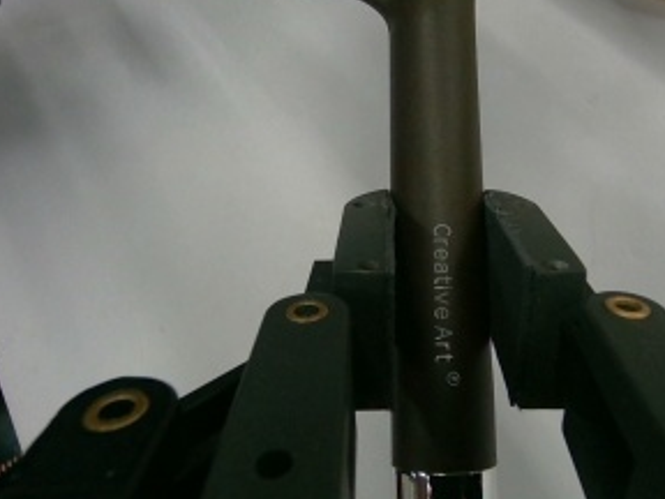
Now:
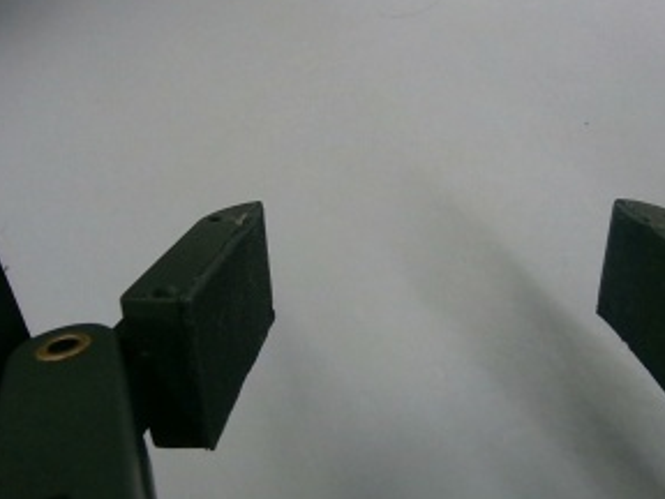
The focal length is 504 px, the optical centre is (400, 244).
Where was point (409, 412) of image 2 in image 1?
out of view
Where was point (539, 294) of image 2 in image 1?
out of view
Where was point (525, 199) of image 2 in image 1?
out of view
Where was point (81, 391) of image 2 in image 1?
on the gripper
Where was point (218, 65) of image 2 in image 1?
hidden
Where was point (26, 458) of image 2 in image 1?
on the gripper
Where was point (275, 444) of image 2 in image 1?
out of view
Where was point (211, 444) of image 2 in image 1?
on the gripper
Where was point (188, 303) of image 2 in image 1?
on the gripper
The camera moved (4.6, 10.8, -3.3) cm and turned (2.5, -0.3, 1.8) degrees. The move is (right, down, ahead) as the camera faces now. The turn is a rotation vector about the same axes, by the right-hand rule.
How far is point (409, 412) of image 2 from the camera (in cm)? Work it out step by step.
Same point in image 1: out of view, so can't triangulate
Depth by eye ≈ 13.5 cm
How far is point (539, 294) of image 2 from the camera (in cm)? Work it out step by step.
Same point in image 1: out of view, so can't triangulate
Depth by eye ≈ 13.9 cm
